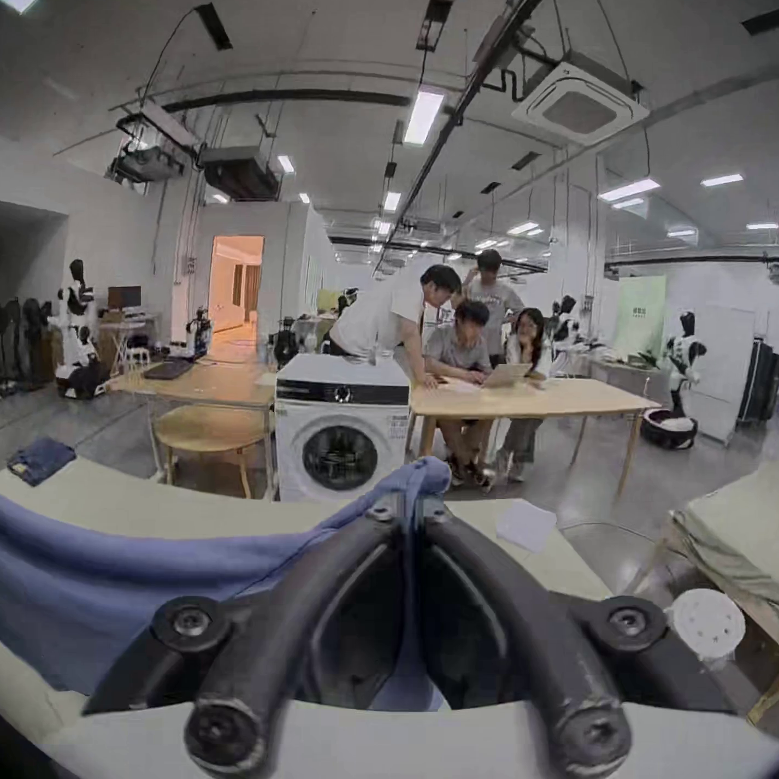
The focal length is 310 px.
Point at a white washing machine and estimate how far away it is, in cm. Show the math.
Location: (341, 410)
Endpoints: (276, 427), (407, 427)
Apparent size = 407 - 276 = 131 px
Physical size ≈ 57.5 cm
Depth = focal length * physical size / apparent size = 310 * 57.5 / 131 = 136.1 cm
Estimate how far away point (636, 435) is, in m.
1.79
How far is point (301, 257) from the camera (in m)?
5.66
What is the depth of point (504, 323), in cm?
247.3
